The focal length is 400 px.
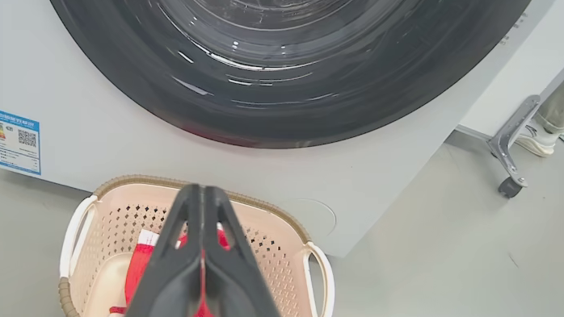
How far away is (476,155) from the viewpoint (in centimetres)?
126.3

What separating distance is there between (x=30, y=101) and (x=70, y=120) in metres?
0.055

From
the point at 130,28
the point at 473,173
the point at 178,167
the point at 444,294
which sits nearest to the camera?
the point at 130,28

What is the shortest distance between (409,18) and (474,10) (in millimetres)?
54

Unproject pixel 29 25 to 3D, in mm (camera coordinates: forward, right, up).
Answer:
(388, -278, 147)

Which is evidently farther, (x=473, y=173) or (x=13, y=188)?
(x=473, y=173)

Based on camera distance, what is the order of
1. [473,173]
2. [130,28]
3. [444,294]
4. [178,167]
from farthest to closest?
[473,173] > [444,294] > [178,167] > [130,28]

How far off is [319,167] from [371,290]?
27.0 cm

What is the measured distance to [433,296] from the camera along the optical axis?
0.745 m

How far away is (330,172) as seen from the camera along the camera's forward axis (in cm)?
54.5

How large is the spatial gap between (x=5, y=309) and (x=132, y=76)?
1.033 ft

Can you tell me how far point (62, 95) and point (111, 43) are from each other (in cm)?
12.5

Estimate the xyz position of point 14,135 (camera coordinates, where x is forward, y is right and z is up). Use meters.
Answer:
(0.485, -0.363, 0.029)

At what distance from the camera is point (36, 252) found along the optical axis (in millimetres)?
486

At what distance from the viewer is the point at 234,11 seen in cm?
42.6

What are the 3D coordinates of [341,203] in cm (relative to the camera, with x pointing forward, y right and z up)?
(58.6, 8.2, -6.5)

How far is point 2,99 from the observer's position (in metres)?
0.448

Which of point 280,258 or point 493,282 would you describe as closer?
point 280,258

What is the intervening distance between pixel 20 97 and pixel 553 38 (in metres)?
1.156

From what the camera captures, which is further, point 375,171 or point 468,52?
point 375,171

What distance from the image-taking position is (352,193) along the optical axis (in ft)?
1.882

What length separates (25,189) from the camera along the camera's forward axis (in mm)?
543

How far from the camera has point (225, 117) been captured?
438 millimetres
